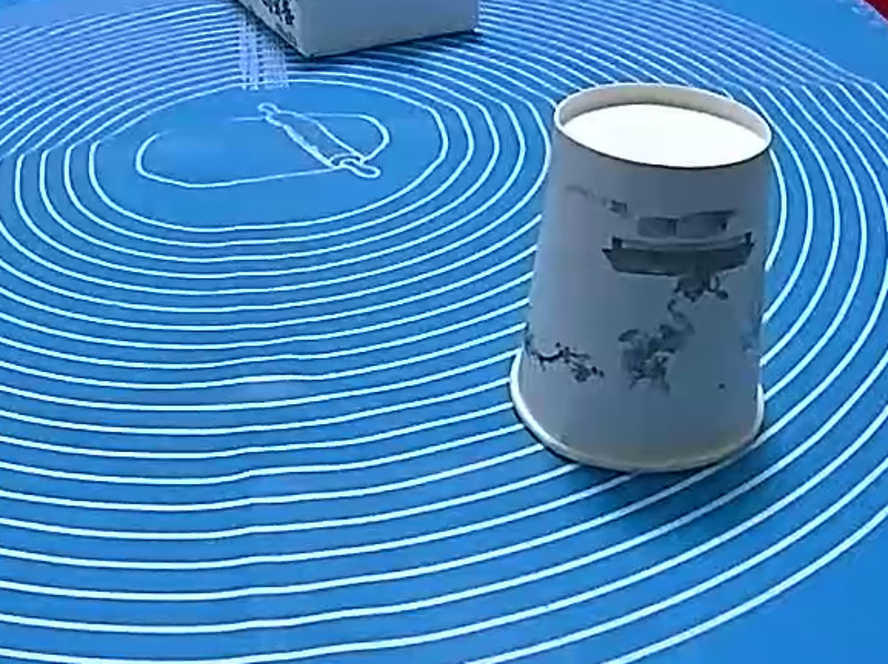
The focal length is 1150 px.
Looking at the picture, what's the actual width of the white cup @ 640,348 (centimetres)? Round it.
6 cm
